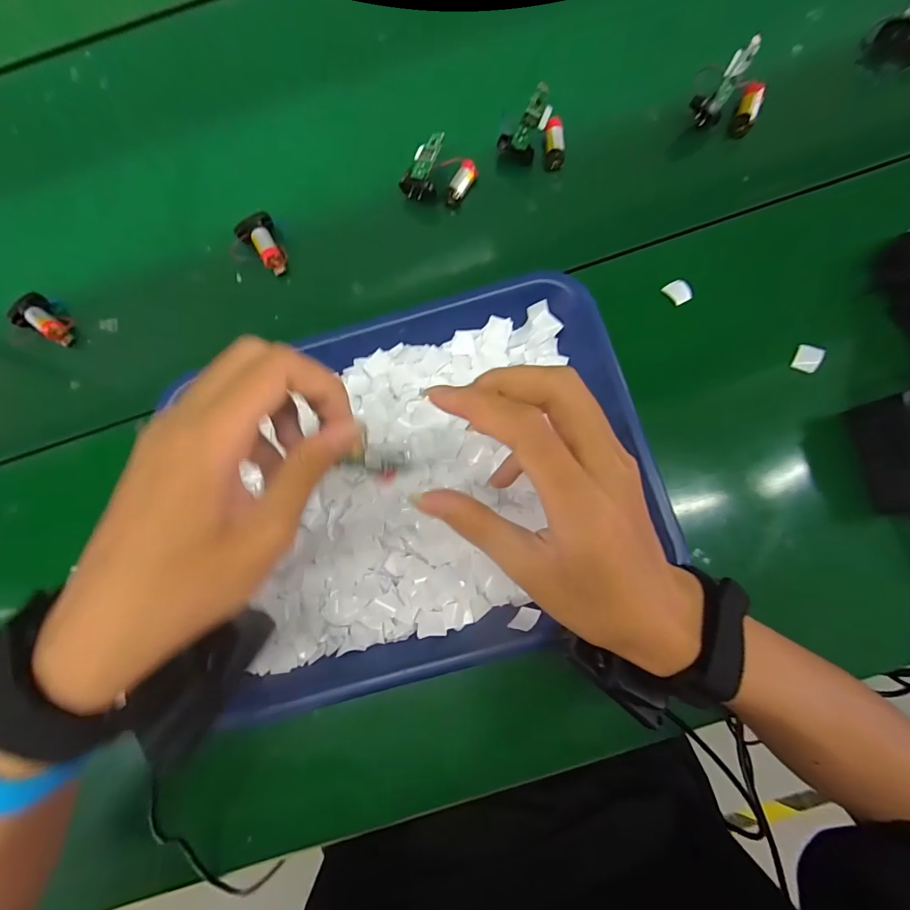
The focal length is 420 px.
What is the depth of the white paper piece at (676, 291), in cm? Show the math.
Edges: (667, 298), (689, 285)
Physical size ≈ 2.0 cm
Size in pixels = √((689 - 667)² + (298 - 285)²) = 26 px
Distance = focal length · physical size / size in pixels = 420 · 2.0 / 26 = 32.3 cm
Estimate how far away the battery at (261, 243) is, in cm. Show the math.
Edges: (238, 222), (287, 272)
Physical size ≈ 6.0 cm
Size in pixels = √((287 - 238)² + (272 - 222)²) = 70 px
Distance = focal length · physical size / size in pixels = 420 · 6.0 / 70 = 36.0 cm
